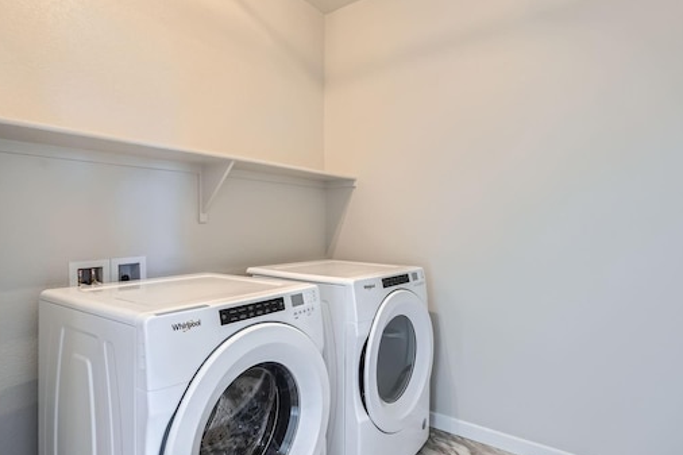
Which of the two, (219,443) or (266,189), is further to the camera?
(266,189)

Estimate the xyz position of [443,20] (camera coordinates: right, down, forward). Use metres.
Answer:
(0.56, -1.13, 2.01)

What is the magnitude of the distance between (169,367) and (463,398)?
1603 mm

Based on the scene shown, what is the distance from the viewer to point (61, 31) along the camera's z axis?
1.36 metres

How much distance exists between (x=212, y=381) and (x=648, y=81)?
1.92 meters

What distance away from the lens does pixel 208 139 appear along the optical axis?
1844 mm

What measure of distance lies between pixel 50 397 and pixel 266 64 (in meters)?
1.78

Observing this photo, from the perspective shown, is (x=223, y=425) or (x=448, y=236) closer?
(x=223, y=425)

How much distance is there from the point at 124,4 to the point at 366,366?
1.73 m

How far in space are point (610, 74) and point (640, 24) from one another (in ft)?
0.69

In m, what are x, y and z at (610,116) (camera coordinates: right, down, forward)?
(1.15, -0.47, 1.56)

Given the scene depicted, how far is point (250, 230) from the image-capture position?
2042 mm

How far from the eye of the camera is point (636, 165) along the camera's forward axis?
1.51m

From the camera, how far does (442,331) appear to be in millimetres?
2022

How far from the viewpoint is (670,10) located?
1434 millimetres

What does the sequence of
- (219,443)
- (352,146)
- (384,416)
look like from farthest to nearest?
1. (352,146)
2. (384,416)
3. (219,443)

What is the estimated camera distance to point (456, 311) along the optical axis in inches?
77.7

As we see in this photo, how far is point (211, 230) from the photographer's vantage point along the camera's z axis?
6.07ft

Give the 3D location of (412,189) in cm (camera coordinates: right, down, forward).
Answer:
(41, -22, 213)

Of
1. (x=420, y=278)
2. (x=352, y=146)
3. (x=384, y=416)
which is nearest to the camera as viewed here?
(x=384, y=416)

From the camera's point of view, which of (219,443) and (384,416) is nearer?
(219,443)

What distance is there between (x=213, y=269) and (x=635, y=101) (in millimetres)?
2008

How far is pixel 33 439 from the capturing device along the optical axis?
1331mm
